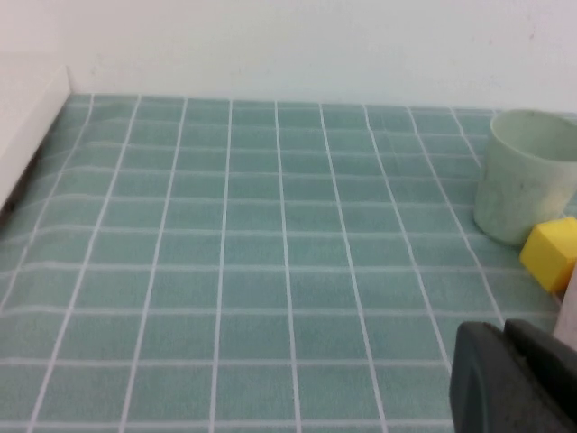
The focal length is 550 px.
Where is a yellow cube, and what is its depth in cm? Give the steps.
Position in the image: (550, 250)
Opposite edges: (548, 222), (548, 291)
Size in the image = 291 - 222 = 69 px
Actual size ≈ 5.3 cm
Distance from the camera = focal length × actual size / size in the image = 550 × 5.3 / 69 = 42.2 cm
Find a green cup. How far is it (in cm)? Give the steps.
Position in the image: (527, 184)
Opposite edges: (515, 245), (542, 112)
Size in the image = √((542 - 515)² + (245 - 112)²) = 136 px
Actual size ≈ 11.1 cm
Distance from the camera = focal length × actual size / size in the image = 550 × 11.1 / 136 = 44.9 cm
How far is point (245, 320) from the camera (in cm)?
38.4
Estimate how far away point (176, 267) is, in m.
0.425
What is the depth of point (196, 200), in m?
0.497
